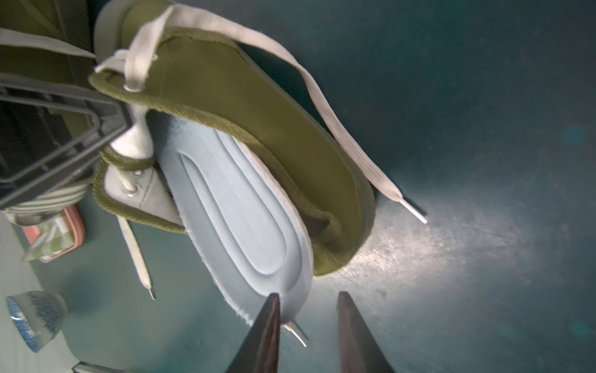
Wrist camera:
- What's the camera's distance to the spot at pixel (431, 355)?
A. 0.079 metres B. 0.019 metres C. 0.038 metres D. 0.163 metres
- D
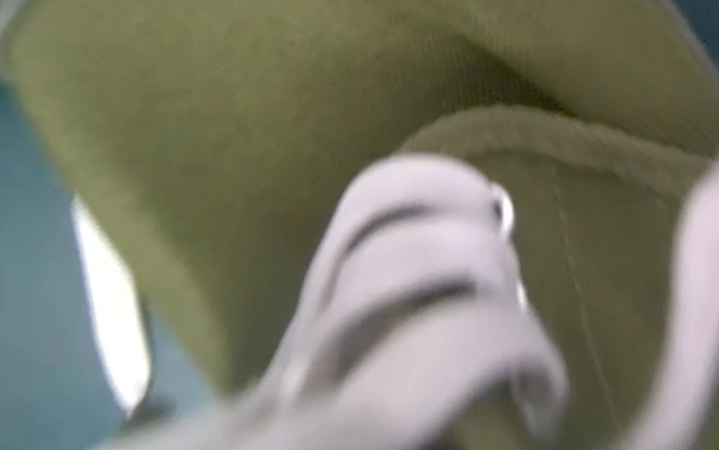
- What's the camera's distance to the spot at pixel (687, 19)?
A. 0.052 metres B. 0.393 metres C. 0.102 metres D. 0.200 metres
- C
